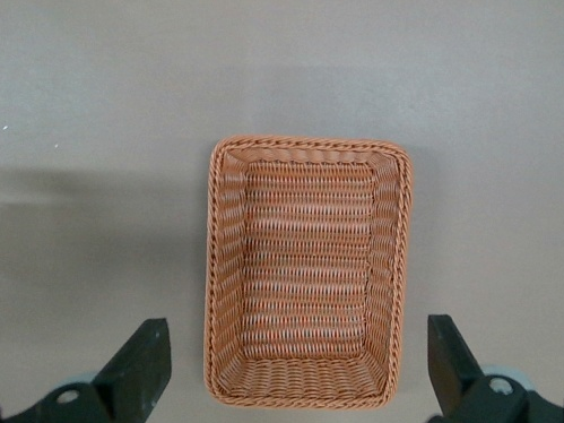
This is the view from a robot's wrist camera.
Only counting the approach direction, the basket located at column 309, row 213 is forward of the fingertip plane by 42.3 cm.
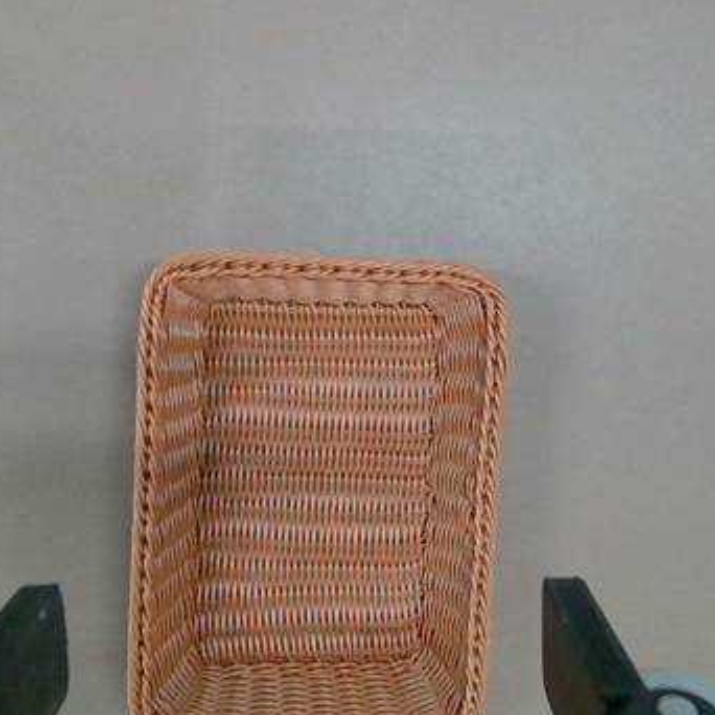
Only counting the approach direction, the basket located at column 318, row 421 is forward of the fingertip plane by 43.0 cm.
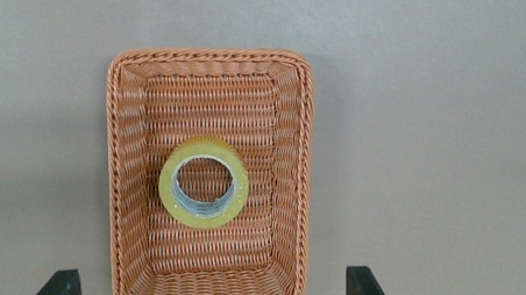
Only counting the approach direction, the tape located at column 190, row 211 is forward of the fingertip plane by 40.5 cm.
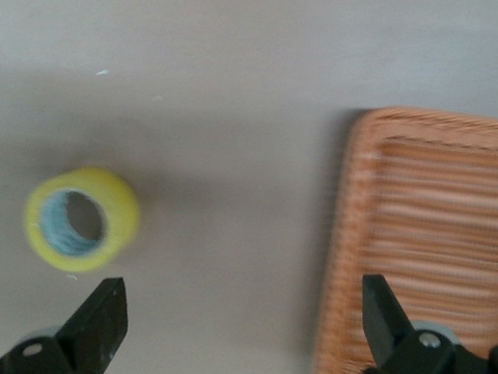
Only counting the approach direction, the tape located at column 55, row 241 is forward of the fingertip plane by 28.1 cm.
